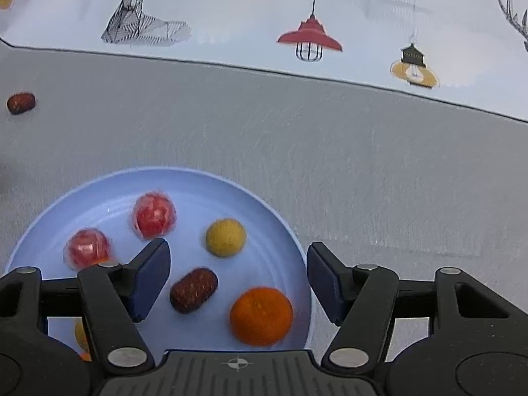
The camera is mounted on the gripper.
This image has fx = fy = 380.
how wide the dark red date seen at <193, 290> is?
2.1 cm
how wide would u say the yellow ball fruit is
2.8 cm
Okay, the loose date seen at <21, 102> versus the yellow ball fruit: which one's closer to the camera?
The yellow ball fruit
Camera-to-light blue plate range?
27.7 cm
